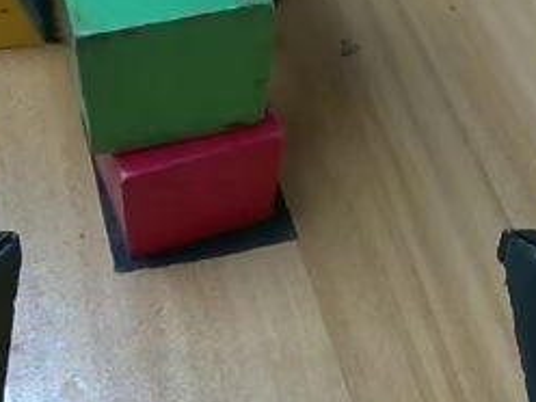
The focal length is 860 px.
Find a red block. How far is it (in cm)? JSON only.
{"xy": [180, 195], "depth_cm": 20.1}
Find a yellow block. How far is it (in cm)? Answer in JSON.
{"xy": [3, 24], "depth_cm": 24.8}
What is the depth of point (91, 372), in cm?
20.5
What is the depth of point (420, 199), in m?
0.23
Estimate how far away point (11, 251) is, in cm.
11.9
